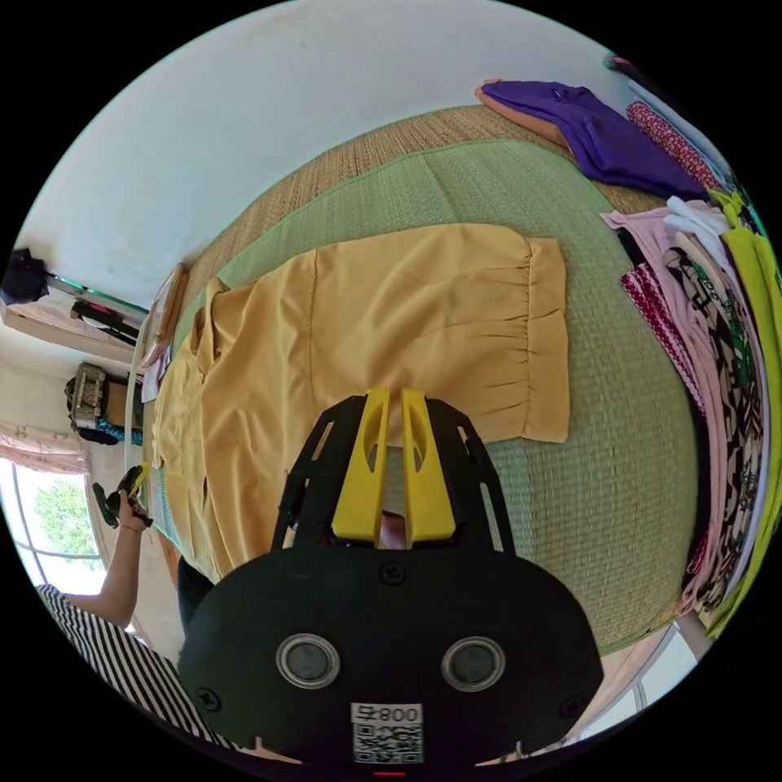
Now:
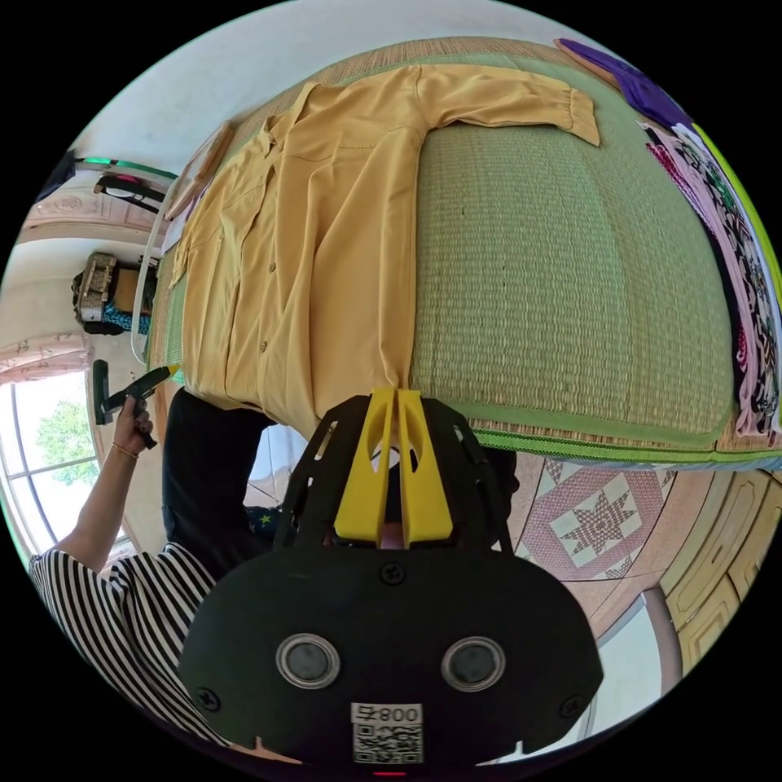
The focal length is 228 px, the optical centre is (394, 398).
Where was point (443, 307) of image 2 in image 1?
hidden
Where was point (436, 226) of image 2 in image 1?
hidden
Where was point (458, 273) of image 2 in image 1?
hidden
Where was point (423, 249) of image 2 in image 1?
hidden
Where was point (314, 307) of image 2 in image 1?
hidden
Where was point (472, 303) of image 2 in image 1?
hidden
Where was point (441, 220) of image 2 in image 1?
hidden
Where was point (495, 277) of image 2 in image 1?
hidden
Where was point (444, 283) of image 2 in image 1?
hidden
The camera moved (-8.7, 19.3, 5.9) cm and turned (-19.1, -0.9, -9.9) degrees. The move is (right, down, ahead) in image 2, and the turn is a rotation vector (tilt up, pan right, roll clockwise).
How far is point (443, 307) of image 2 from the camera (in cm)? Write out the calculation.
Same point in image 1: hidden, so can't triangulate
Depth ~ 17.5 cm
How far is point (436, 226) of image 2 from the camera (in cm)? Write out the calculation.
Same point in image 1: hidden, so can't triangulate
Depth ~ 17.0 cm
